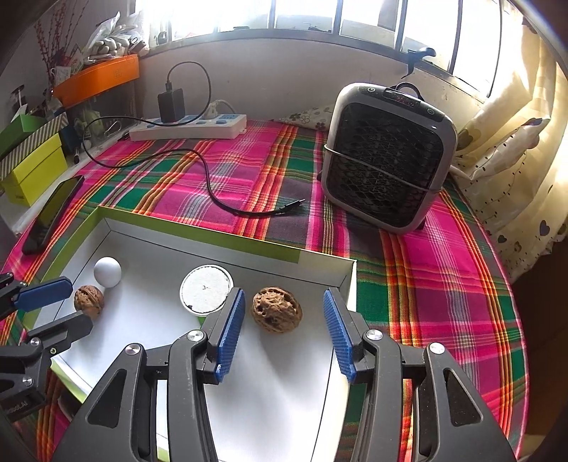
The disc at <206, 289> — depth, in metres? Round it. Its depth is about 0.12 metres.
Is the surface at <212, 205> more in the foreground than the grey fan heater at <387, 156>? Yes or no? no
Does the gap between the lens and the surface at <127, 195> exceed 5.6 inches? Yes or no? yes
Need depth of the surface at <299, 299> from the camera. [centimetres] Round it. I'd say 15 centimetres.
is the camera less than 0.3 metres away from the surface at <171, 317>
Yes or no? yes
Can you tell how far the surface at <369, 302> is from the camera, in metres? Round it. Close to 0.16 metres.
